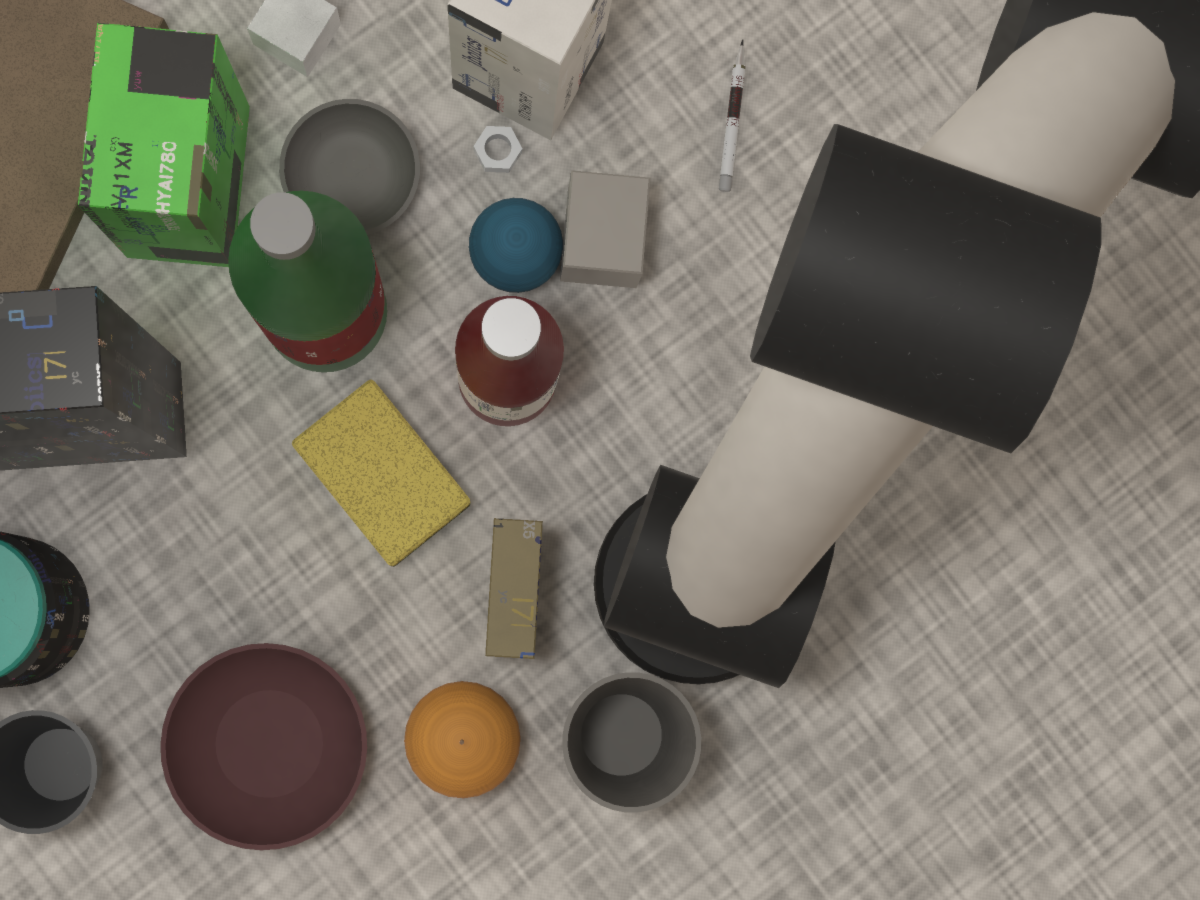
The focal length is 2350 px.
please estimate depth for the box seen at (514, 588)
(A) 5.60 m (B) 1.33 m (C) 2.15 m (D) 3.47 m
B
Tell me the distance from the viewpoint to the bottle seen at (508, 360).
(A) 1.84 m (B) 1.22 m
B
Depth reading at the point at (547, 257)?
(A) 1.39 m (B) 1.99 m
A
depth from camera for the point at (586, 706)
(A) 2.65 m (B) 1.37 m (C) 5.13 m
B
I'd like the distance from the camera to the point at (497, 33).
(A) 0.65 m (B) 2.43 m (C) 1.26 m
C
What distance separates the cup seen at (45, 771) from the camera?
(A) 0.84 m (B) 0.51 m (C) 1.40 m
C
At what distance from the camera does the point at (217, 875) appear?
(A) 1.40 m (B) 2.63 m
A
